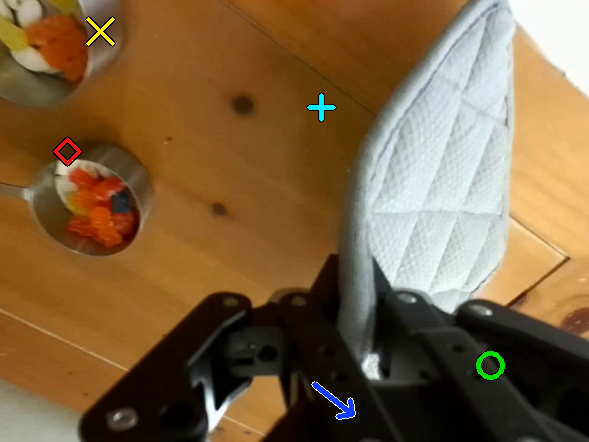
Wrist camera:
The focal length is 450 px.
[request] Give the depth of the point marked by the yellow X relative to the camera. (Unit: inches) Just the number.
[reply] 8.8
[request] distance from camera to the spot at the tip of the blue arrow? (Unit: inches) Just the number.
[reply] 3.0
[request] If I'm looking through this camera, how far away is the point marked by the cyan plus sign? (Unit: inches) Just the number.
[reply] 11.1
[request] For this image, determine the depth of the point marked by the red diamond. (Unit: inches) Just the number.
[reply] 11.6
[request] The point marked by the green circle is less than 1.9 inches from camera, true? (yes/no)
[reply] No.
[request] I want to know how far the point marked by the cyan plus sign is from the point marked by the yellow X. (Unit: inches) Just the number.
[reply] 5.2
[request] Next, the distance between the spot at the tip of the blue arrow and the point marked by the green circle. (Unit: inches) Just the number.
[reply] 1.4
